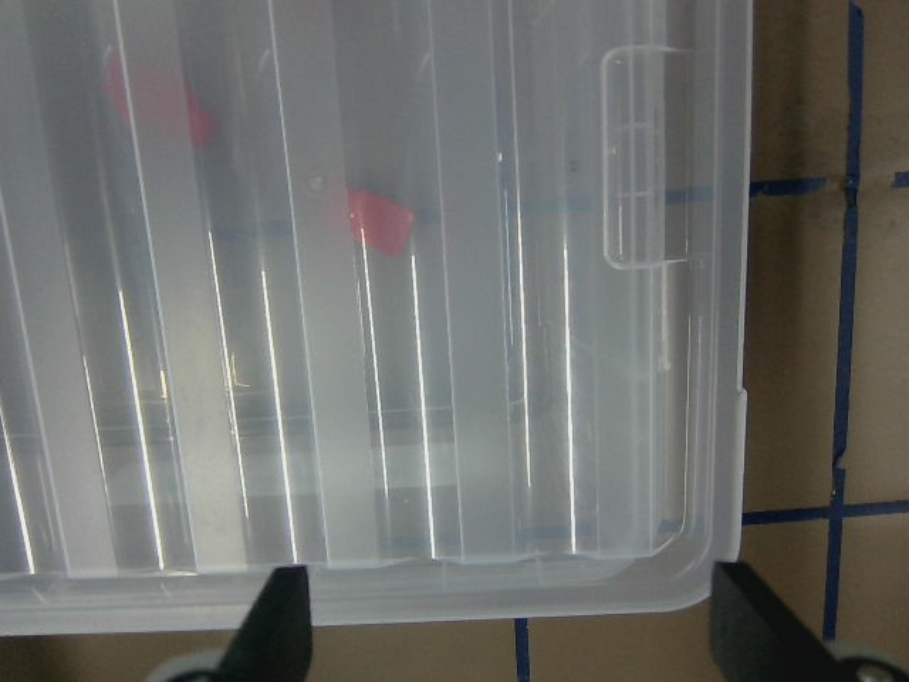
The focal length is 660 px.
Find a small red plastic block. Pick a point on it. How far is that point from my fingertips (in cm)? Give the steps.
Where the fingertips would meet: at (507, 583), depth ~ 16.0 cm
Small red plastic block: at (379, 223), depth ~ 35.9 cm
Forward = object depth - fingertip depth = 35.9 - 16.0 = 19.9 cm
Right of the fingertips ~ -5.6 cm
Down from the fingertips ~ -12.2 cm
Distance = sqrt(forward**2 + right**2 + down**2) = sqrt(19.9**2 + (-5.6)**2 + (-12.2)**2) = 24.0 cm
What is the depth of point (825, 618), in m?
0.507
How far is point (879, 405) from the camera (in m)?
0.473
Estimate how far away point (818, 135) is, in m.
0.435
